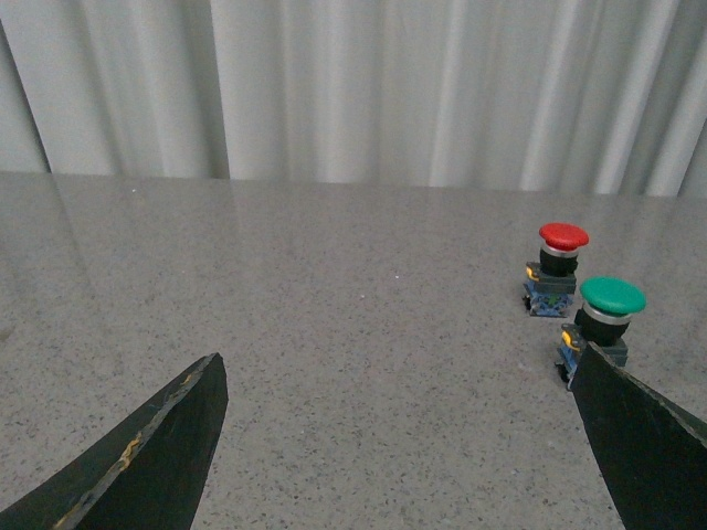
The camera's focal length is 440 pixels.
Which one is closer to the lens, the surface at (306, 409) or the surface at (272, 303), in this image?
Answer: the surface at (306, 409)
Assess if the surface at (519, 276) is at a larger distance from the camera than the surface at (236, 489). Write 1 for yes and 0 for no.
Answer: 1
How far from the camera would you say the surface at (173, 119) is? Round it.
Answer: 66 cm
